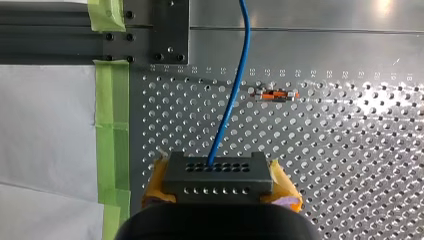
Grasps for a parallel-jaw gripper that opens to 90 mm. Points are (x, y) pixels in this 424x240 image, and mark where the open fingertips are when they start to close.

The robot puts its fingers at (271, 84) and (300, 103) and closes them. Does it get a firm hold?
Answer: No

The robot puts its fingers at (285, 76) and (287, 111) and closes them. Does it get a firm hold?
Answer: Yes

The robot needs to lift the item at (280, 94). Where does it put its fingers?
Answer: [[270, 111], [272, 77]]

